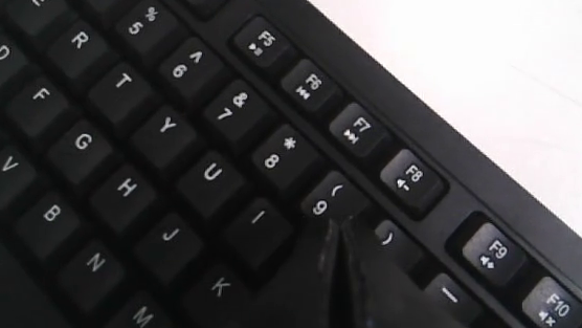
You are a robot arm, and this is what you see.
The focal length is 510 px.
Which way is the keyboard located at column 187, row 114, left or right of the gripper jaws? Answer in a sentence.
That's left.

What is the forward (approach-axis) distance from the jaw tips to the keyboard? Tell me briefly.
Roughly 3.9 centimetres ahead of the tips.

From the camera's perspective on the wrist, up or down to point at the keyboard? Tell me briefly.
Up, in the camera frame.

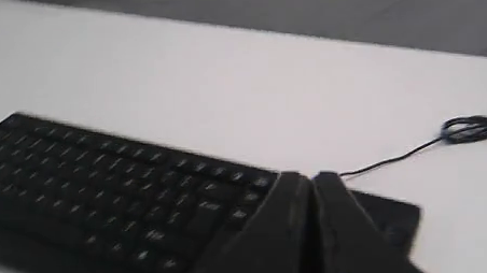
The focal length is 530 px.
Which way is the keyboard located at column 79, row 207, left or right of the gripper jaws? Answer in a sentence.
That's left.

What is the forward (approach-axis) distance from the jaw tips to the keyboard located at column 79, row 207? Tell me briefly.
Roughly 27.8 centimetres ahead of the tips.

